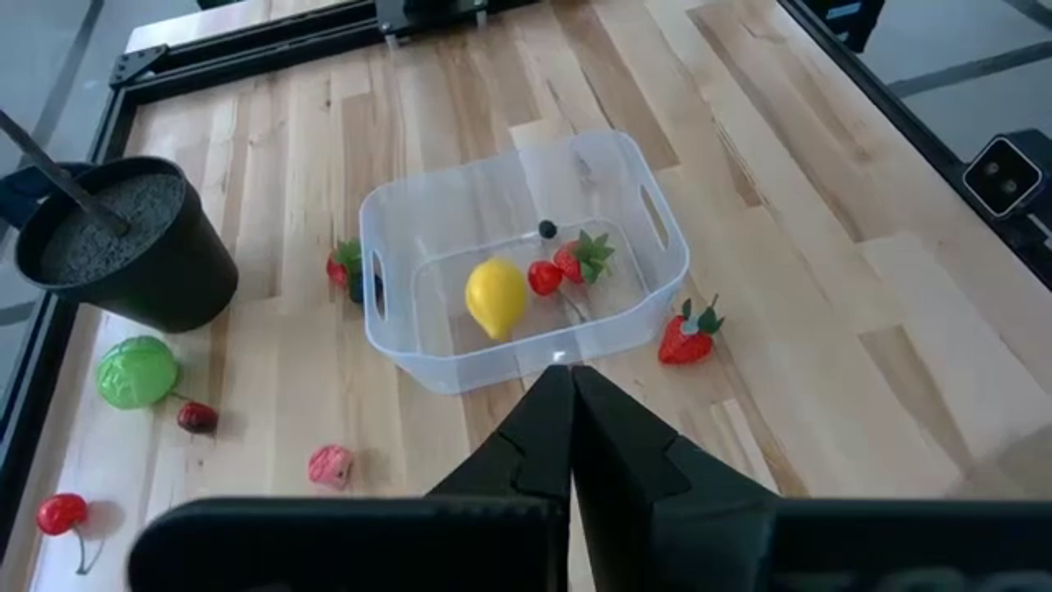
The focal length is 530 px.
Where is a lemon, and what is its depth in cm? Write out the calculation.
Pixel: (495, 290)
Opposite edges: (473, 272), (519, 318)
Span in pixels = √((519 - 473)² + (318 - 272)²) = 65 px
Actual span ≈ 4.4 cm
Distance = focal length × actual span / span in pixels = 530 × 4.4 / 65 = 35.9 cm
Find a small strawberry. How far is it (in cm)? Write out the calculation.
Pixel: (346, 257)
Opposite edges: (343, 242), (343, 286)
Span in pixels = 286 - 242 = 44 px
Actual span ≈ 3.4 cm
Distance = focal length × actual span / span in pixels = 530 × 3.4 / 44 = 41.0 cm
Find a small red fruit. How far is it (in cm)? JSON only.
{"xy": [546, 273], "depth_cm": 38.6}
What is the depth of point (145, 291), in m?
0.372
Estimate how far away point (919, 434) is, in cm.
31.2
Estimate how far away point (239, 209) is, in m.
0.491
